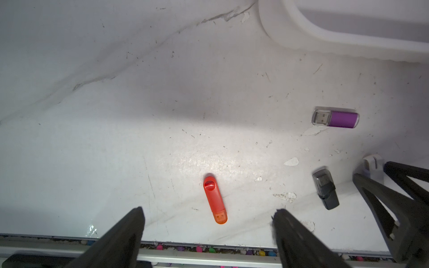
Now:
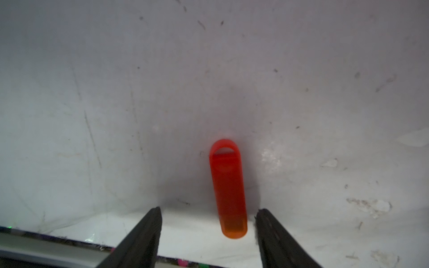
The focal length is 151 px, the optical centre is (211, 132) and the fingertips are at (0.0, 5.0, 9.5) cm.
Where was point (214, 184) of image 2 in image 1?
[207, 197]
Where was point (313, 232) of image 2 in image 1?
[263, 214]
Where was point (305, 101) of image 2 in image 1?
[239, 155]
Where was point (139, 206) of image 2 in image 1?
[173, 215]
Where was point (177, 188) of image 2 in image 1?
[191, 202]
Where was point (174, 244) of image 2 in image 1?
[193, 233]
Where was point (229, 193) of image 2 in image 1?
[214, 200]
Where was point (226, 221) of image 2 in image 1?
[217, 216]
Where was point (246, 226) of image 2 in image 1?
[226, 216]
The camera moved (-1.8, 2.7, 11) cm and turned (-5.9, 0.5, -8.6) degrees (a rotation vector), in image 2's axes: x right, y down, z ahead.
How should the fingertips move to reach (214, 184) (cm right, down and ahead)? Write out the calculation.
Match in image 1: (207, 197)
Lens distortion: small
With the camera's turn undone = (207, 197) rotated by (5.9, -0.5, 8.6) degrees = (198, 178)
Shift in x = 198 - 214 = -16 px
Pixels from centre = 198 - 211 = -13 px
Depth = (focal length * move right - pixels from centre * move ahead) / shift = (151 * (-1.8) - (-13) * 11) / (-16) = (-271.8 - (-143)) / (-16) = -128.8 / (-16) = 8.1 cm
Right of the camera: about 0.1 cm
Down from the camera: about 2.6 cm
From the fingertips = (right, down, depth) - fingertips = (0.1, 2.6, 8.1) - (0.0, 5.0, 9.5) = (0.1, -2.4, -1.4) cm
Between the fingers? no
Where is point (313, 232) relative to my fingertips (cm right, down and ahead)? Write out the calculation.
Match in image 1: (263, 214)
Lens distortion: small
With the camera's turn undone = (263, 214) rotated by (5.9, -0.5, 8.6) degrees = (248, 201)
Shift in x = 248 - 313 = -65 px
Pixels from centre = 248 - 211 = 37 px
Depth = (focal length * move right - pixels from centre * move ahead) / shift = (151 * (-1.8) - 37 * 11) / (-65) = (-271.8 - 407) / (-65) = -678.8 / (-65) = 10.4 cm
Right of the camera: about 7.0 cm
Down from the camera: about 6.5 cm
From the fingertips = (right, down, depth) - fingertips = (7.0, 6.5, 10.4) - (0.0, 5.0, 9.5) = (7.0, 1.5, 0.9) cm
Between the fingers? no
